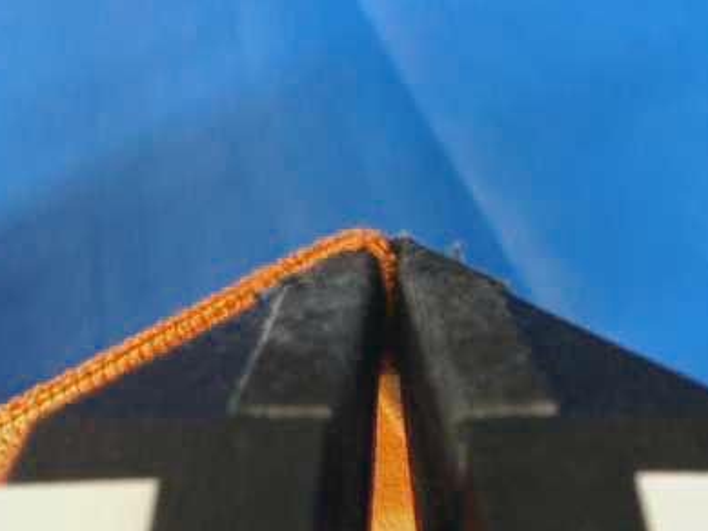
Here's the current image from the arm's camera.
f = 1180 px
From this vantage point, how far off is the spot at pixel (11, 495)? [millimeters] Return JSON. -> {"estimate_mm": 84}
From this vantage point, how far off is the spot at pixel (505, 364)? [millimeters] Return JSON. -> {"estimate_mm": 109}
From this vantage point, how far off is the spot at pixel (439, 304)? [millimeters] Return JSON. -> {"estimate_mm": 128}
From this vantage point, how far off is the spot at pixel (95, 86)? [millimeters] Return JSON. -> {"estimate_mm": 289}
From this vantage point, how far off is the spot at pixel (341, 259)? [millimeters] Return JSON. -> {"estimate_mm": 147}
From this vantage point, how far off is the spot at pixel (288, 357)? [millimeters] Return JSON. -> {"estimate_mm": 112}
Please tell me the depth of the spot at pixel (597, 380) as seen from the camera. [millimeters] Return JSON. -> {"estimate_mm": 104}
